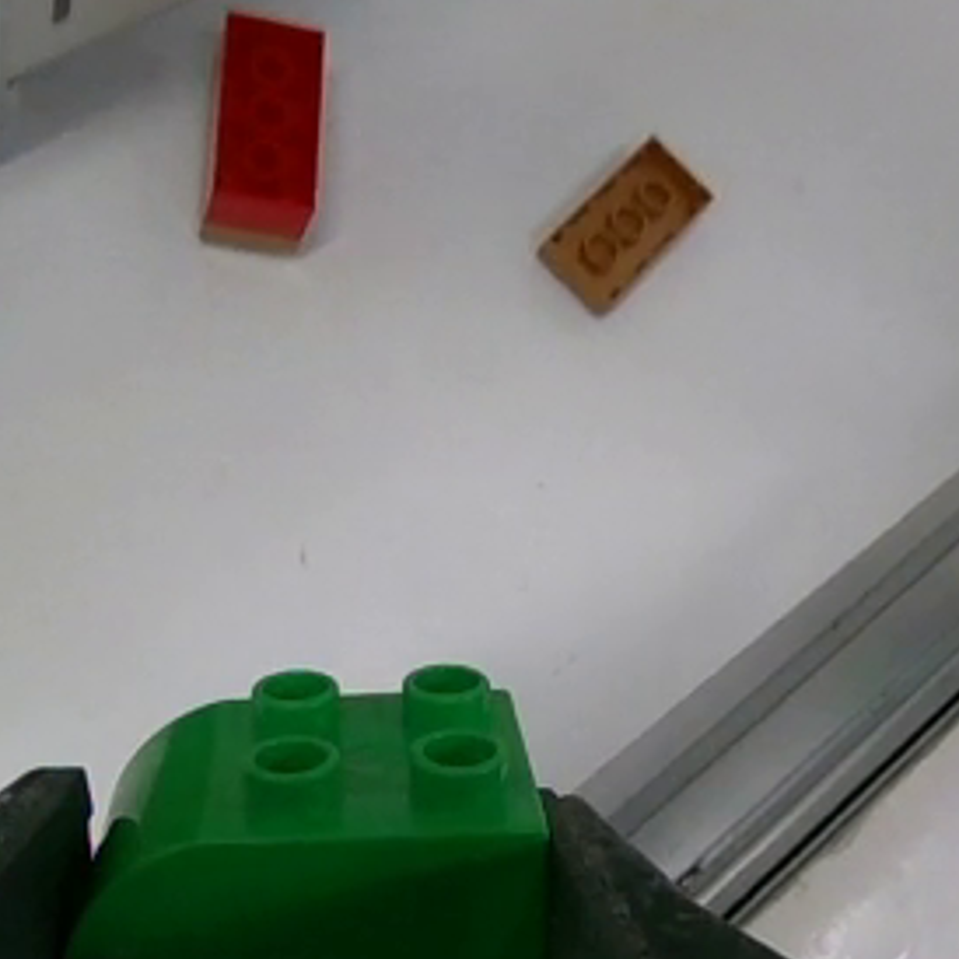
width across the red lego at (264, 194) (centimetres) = 3.2
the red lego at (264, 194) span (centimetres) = 7.0
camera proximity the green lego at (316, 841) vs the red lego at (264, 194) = green lego
